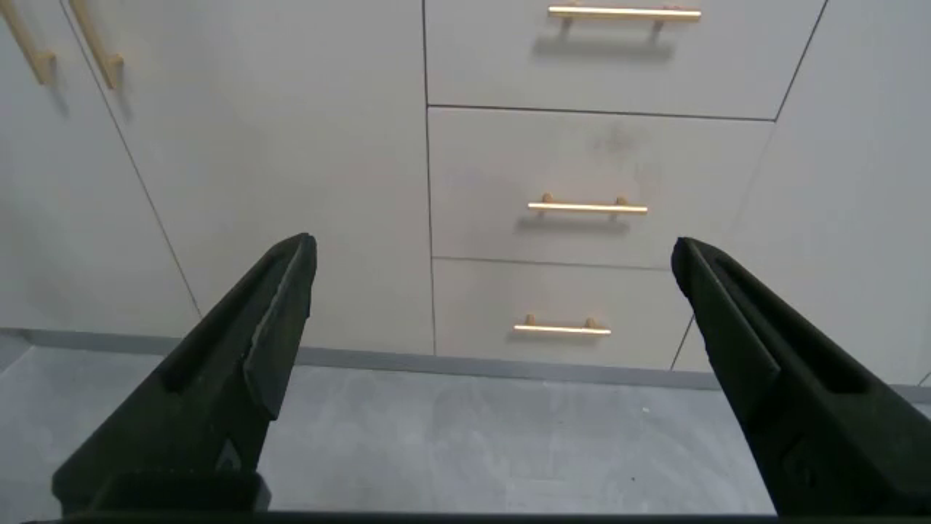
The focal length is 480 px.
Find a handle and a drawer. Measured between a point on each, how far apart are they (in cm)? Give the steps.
Handle: at (108, 60), depth ≈ 56.3 cm
Drawer: at (512, 57), depth ≈ 53.5 cm
Gap across the image ≈ 47.8 cm
Depth gap = 56.3 - 53.5 = 2.8 cm
Straight-line distance = √(gap across the image² + depth gap²) = √(47.8² + 2.8²) = 47.9 cm
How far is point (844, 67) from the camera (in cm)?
51.9
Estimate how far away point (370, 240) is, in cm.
70.4
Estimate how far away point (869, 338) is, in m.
0.751
